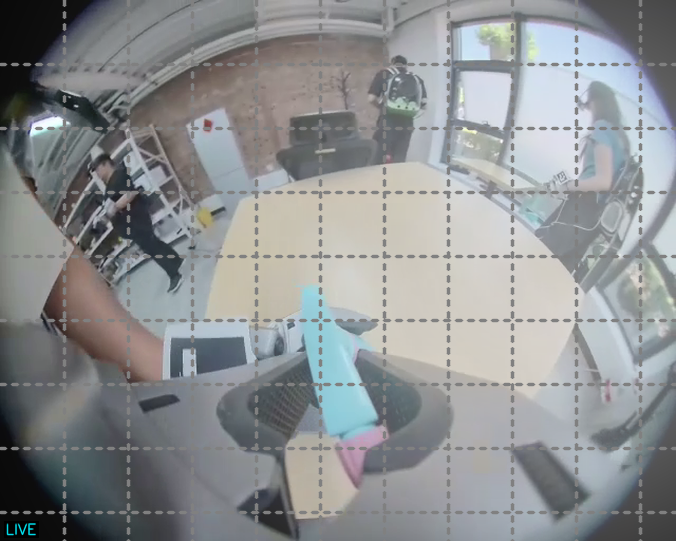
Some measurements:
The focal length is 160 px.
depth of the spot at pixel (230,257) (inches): 16.5
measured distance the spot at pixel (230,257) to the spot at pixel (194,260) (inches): 74.6
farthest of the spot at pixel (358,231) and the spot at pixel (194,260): spot at pixel (194,260)
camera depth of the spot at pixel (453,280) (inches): 11.3
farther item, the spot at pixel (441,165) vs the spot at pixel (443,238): spot at pixel (441,165)
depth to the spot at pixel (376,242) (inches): 14.8
